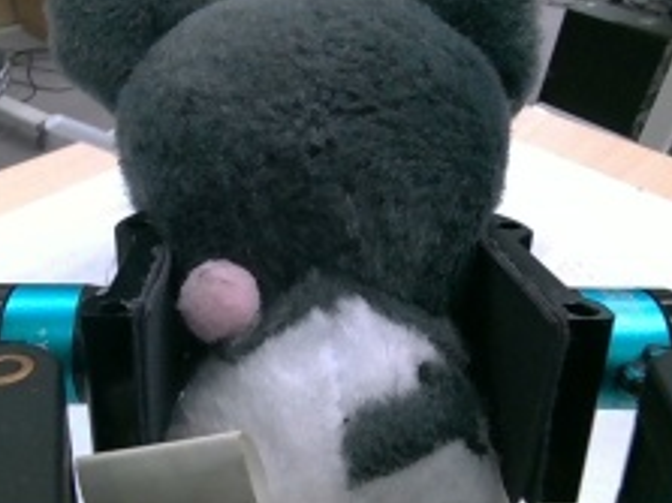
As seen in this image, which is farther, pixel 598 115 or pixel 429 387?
pixel 598 115

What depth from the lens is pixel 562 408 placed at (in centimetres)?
8.1

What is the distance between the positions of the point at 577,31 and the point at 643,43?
0.179 meters

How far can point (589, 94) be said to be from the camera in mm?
2004

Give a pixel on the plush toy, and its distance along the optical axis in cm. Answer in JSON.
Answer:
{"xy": [323, 242], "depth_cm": 8.2}

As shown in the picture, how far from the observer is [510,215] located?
434 mm

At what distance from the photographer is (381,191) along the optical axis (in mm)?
82

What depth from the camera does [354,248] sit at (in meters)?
0.082

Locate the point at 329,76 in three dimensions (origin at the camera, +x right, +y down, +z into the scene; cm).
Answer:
(-0.1, -2.2, 8.1)

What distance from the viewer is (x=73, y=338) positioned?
0.078m

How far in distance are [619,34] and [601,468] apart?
187.0 centimetres

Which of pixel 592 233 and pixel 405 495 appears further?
pixel 592 233

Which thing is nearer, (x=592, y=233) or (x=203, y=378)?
(x=203, y=378)

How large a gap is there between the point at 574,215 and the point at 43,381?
1.384 feet

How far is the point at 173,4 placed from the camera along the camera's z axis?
9.2cm

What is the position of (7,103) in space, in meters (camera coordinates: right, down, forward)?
(-0.906, -0.407, 1.692)

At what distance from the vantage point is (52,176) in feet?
1.382

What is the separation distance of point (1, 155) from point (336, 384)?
1.788m
